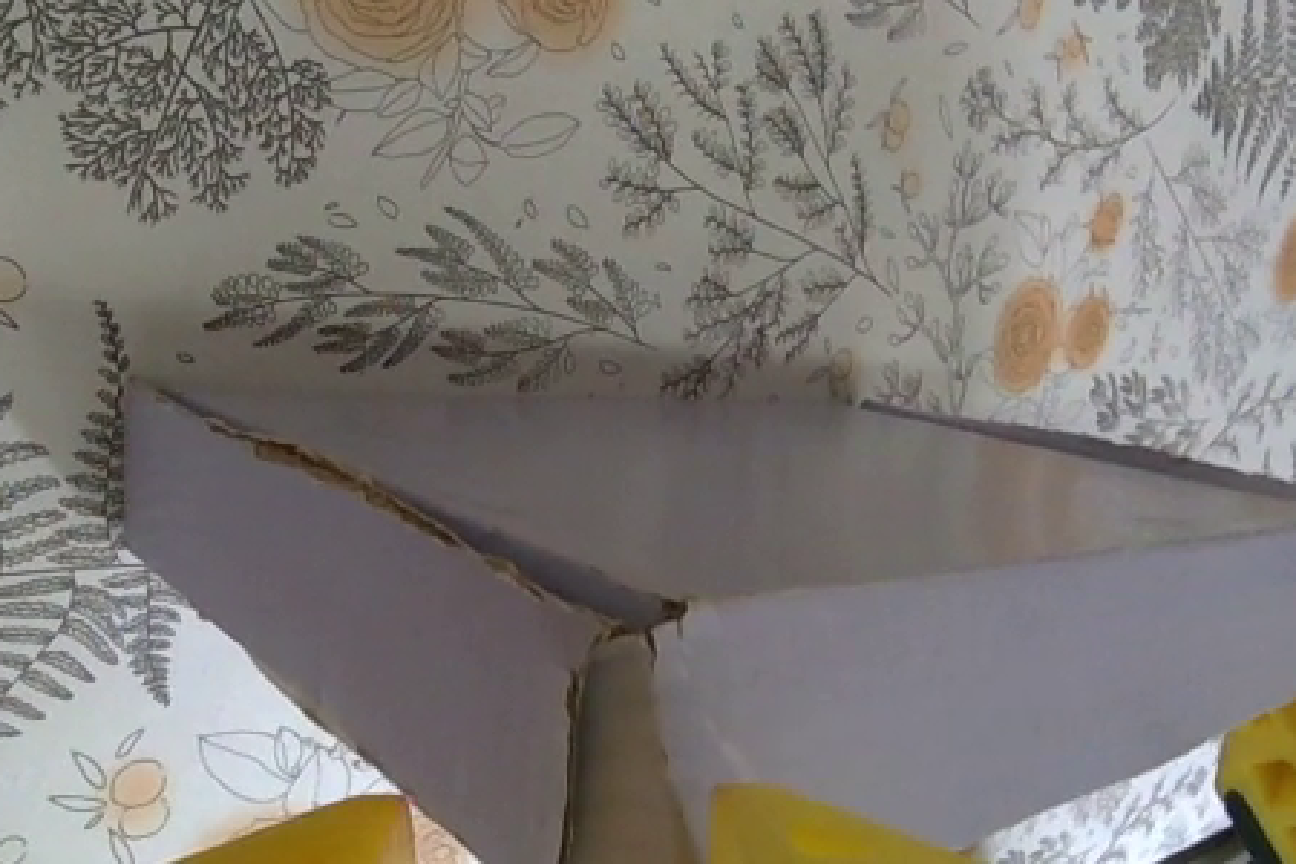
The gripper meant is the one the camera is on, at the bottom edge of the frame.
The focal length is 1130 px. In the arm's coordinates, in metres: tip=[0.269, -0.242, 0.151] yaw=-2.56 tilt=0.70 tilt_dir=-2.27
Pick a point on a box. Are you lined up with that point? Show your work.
Box: pixel (822, 563)
Going straight down, the gripper lands at: (507, 803)
Offset right in the image ≈ 0.040 m
Offset up in the image ≈ 0.013 m
Image right, in the arm's axes = (cos(yaw), sin(yaw)) = (cos(-2.56), sin(-2.56)) = (-0.836, -0.549)
Image up, in the arm's axes = (-sin(yaw), cos(yaw)) = (0.549, -0.836)
Move = offset right × image right + offset up × image up = 0.040 × (-0.836, -0.549) + 0.013 × (0.549, -0.836) = (-0.026, -0.033) m
Goal = tip + move = (0.269, -0.242) + (-0.026, -0.033) = (0.243, -0.275) m
Distance to move = √((-0.026)² + (-0.033)²) = 0.042 m
Lined up (within 0.02 m)? 0.042 ≥ 0.02, so no
